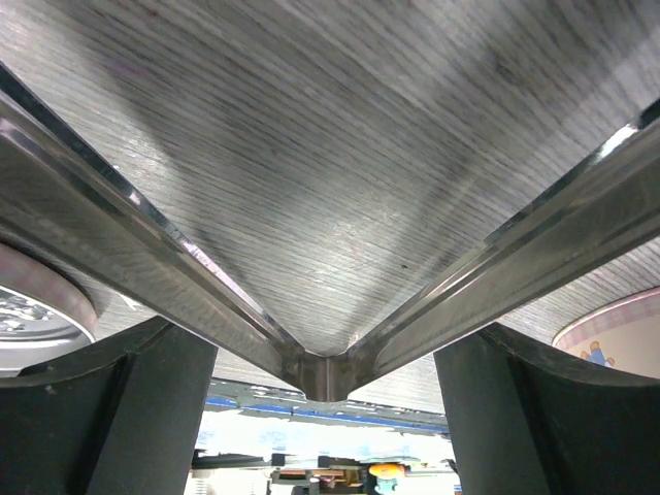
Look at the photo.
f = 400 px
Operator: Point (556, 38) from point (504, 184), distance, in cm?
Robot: 3.6 cm.
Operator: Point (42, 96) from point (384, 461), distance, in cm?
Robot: 100.7 cm.
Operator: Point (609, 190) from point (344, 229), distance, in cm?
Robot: 6.2 cm.
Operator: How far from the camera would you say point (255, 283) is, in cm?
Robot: 14.2 cm.
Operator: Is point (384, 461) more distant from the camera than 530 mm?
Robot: Yes.
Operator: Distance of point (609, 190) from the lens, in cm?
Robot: 6.6 cm.
